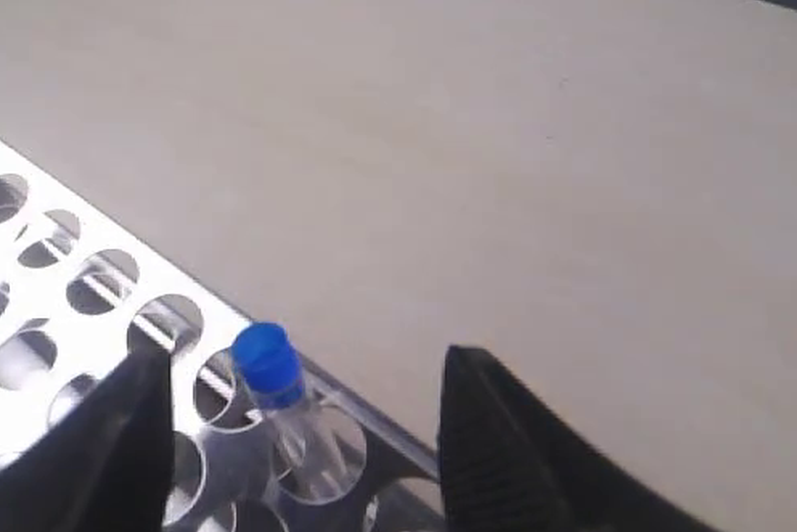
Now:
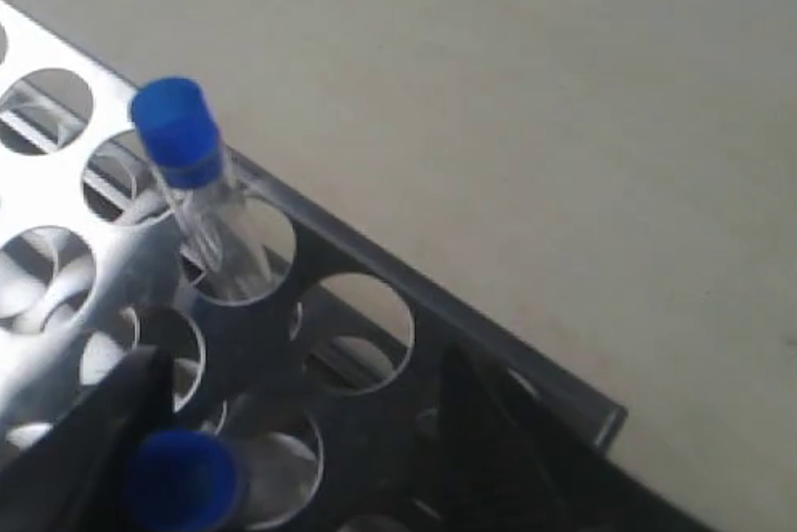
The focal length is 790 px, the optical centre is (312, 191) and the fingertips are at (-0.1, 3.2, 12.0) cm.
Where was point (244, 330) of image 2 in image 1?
[323, 526]
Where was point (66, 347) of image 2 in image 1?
out of view
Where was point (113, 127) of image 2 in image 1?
[219, 344]
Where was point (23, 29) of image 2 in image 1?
[153, 263]
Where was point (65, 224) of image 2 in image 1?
[179, 428]
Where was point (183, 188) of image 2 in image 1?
[270, 408]
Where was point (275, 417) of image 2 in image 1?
out of view
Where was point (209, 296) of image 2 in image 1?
[294, 494]
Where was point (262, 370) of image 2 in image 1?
out of view
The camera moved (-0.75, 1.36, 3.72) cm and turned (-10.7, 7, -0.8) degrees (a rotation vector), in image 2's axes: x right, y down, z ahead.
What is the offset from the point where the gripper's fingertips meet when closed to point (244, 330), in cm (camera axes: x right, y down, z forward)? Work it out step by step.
Same point in image 1: (323, 526)
Lens distortion: small, but the point shifts too little to triangulate reliably
Estimated depth ≈ 13.8 cm
Right of the camera = (x − centre x) × depth / focal length = (244 − 312) × 13.8 / 790 = -1.2 cm
Down from the camera = (y − centre y) × depth / focal length = (330 − 191) × 13.8 / 790 = 2.4 cm
Offset = (right, down, depth) − fingertips = (-1.2, 2.4, 13.8) − (-0.1, 3.2, 12.0) = (-1.1, -0.8, 1.8) cm
Would closing now pinch that exact spot? no
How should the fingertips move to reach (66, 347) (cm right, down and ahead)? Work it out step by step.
Same point in image 1: out of view, so can't triangulate
Estimated depth ≈ 13.8 cm
Right of the camera = (x − centre x) × depth / focal length = (66 − 312) × 13.8 / 790 = -4.3 cm
Down from the camera = (y − centre y) × depth / focal length = (347 − 191) × 13.8 / 790 = 2.7 cm
Offset = (right, down, depth) − fingertips = (-4.3, 2.7, 13.8) − (-0.1, 3.2, 12.0) = (-4.2, -0.5, 1.8) cm
Would closing now pinch that exact spot? no
